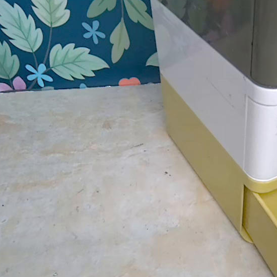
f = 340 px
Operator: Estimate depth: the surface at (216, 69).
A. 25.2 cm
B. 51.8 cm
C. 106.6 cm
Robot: A.
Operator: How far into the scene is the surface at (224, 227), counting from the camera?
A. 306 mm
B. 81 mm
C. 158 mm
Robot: A.
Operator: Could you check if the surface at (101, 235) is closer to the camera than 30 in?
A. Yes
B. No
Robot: A.
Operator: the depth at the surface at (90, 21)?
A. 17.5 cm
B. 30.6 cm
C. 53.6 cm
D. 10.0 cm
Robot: C.
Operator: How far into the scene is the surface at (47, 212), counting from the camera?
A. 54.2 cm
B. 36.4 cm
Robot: B.
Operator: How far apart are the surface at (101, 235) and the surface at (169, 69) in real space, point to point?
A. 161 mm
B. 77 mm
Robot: A.
